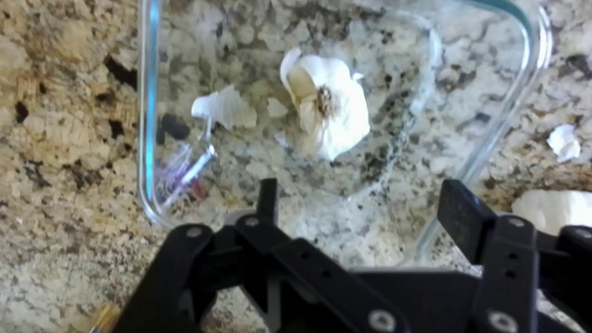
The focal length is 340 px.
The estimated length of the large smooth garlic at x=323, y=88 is 5.5 centimeters.
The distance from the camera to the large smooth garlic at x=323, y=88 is 17.6 centimeters.
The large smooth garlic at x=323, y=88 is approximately 3.8 centimeters in width.
